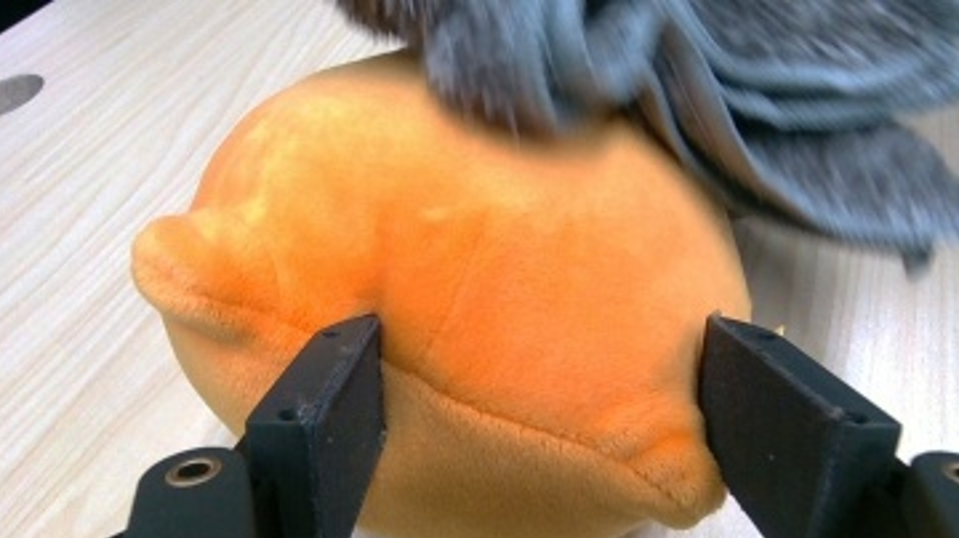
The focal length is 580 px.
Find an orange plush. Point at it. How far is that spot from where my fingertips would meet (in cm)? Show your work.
Where the fingertips would meet: at (539, 358), depth ≈ 11.4 cm
Orange plush: at (534, 254), depth ≈ 10.8 cm
Ahead = object depth − fingertip depth = 10.8 − 11.4 = -0.6 cm
Right of the fingertips ≈ -0.1 cm
Down from the fingertips ≈ -2.0 cm
Total distance = √(ahead² + right² + down²) = √((-0.6)² + (-0.1)² + (-2.0)²) = 2.1 cm
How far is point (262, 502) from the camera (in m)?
0.067
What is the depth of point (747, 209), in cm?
13.7
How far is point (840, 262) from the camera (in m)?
0.195
